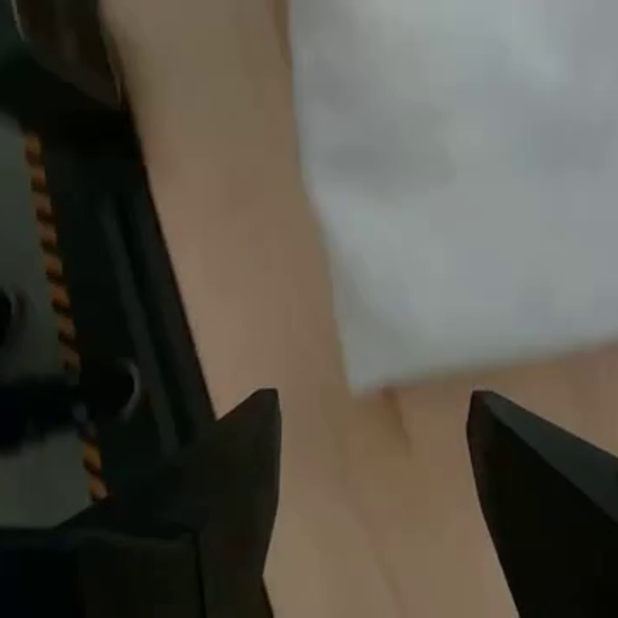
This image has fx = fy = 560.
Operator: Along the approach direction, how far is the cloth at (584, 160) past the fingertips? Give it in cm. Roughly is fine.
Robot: 8 centimetres
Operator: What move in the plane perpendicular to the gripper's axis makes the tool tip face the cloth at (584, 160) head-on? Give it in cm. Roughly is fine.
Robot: 7 centimetres to the right / 4 centimetres up
